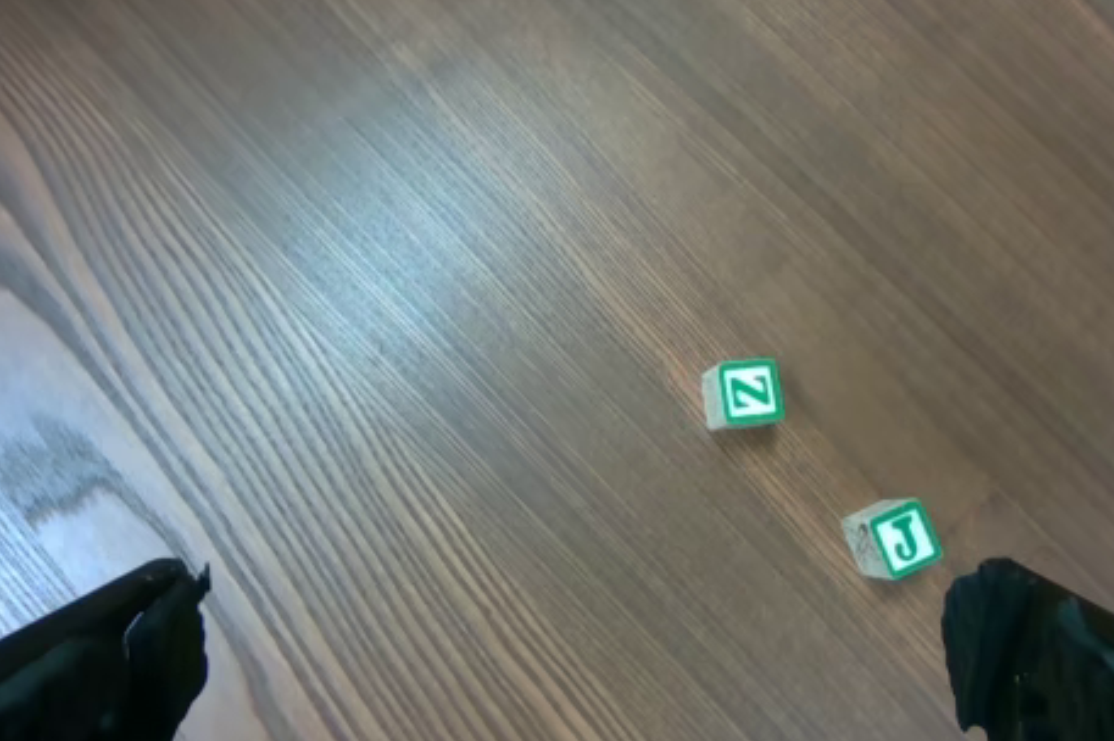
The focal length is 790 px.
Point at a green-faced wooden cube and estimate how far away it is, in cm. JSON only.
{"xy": [890, 532], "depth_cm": 37.5}
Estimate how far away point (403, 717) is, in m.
0.357
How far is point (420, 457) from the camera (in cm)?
38.6
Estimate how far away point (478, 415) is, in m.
0.395
